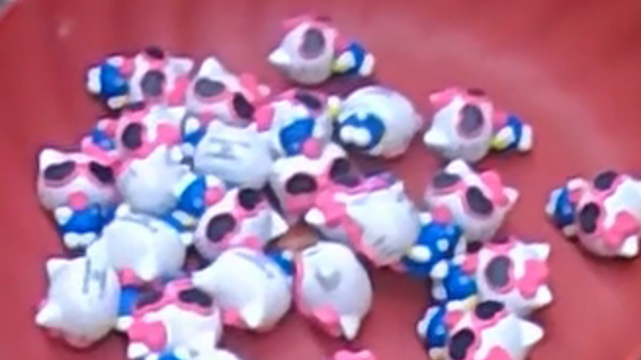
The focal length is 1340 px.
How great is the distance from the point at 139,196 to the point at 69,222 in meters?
0.02

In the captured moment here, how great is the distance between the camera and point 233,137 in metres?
0.44

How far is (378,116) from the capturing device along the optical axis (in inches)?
17.16

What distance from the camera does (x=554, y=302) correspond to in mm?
393

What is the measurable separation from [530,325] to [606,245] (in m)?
0.04

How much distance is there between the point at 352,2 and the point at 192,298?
5.82 inches

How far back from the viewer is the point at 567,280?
40.4 cm

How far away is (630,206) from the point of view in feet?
1.32

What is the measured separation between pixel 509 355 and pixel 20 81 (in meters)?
0.19

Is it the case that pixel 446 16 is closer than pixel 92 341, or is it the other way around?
pixel 92 341

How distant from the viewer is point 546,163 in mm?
444

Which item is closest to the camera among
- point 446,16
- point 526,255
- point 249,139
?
point 526,255

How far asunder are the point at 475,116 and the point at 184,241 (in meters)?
0.10

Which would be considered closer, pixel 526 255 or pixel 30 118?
pixel 526 255

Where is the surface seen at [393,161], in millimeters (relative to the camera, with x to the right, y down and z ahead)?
(24, -6, 443)

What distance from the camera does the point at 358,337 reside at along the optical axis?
1.309 feet

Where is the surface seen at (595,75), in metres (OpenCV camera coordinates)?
(0.094, -0.036, 0.453)

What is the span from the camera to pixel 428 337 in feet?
1.28

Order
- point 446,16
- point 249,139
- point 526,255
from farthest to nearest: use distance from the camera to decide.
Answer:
point 446,16
point 249,139
point 526,255

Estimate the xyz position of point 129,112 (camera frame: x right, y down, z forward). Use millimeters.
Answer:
(-64, -23, 460)

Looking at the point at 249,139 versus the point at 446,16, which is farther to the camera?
the point at 446,16

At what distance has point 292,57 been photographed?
18.50 inches

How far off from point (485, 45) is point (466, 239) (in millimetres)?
105
